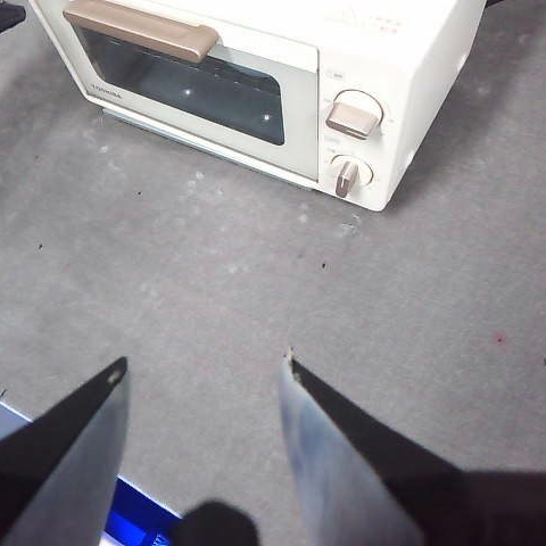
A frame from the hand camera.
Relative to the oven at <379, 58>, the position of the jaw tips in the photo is lower.
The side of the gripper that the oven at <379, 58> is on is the right.
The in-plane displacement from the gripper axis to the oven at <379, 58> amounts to 4 in to the right and 3 in up.
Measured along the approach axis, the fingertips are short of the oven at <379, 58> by 9 in.
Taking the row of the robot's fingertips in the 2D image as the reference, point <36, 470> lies below it.
